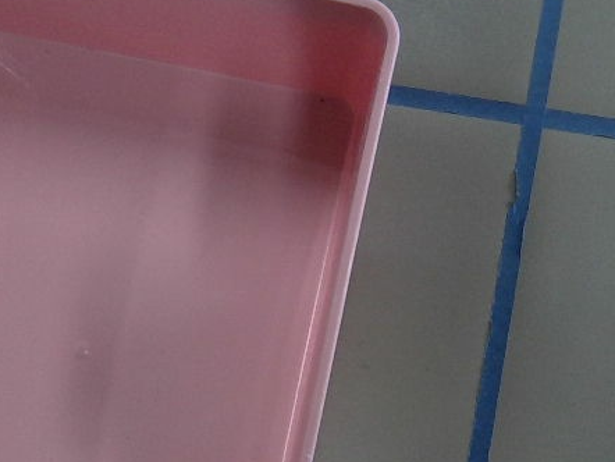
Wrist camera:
please estimate depth for pixel (114, 447)
Roughly is fine.
Answer: Estimated at 33 centimetres.
please estimate depth for pixel (224, 145)
Roughly is fine.
Answer: Estimated at 34 centimetres.
please estimate depth for pixel (358, 388)
Roughly is fine.
Answer: Estimated at 33 centimetres.
please estimate depth for pixel (49, 418)
Roughly is fine.
Answer: Estimated at 33 centimetres.
